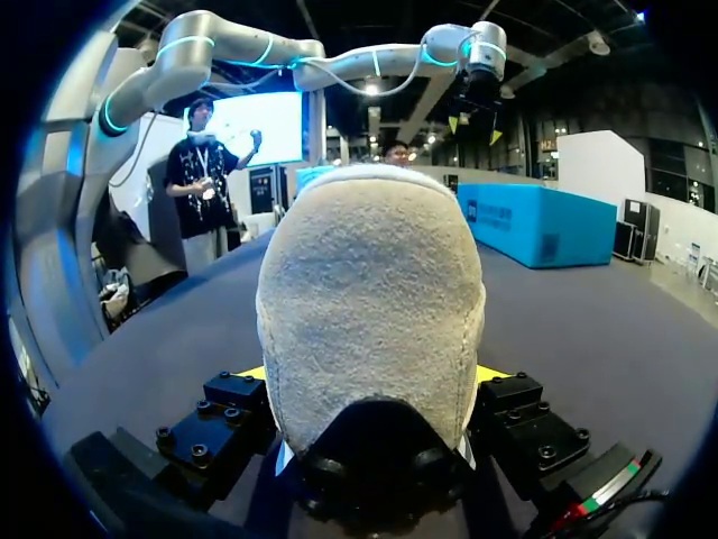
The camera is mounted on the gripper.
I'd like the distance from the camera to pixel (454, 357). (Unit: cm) Approximately 6.2 centimetres
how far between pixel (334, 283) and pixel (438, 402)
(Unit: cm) Approximately 4.5 centimetres
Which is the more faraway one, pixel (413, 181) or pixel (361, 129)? Pixel (361, 129)
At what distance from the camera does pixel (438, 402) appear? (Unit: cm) Approximately 5.9 centimetres
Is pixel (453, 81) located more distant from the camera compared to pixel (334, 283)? Yes
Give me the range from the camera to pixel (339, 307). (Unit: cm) Approximately 6.1 centimetres
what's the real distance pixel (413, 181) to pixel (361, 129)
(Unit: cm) Approximately 634.3 centimetres
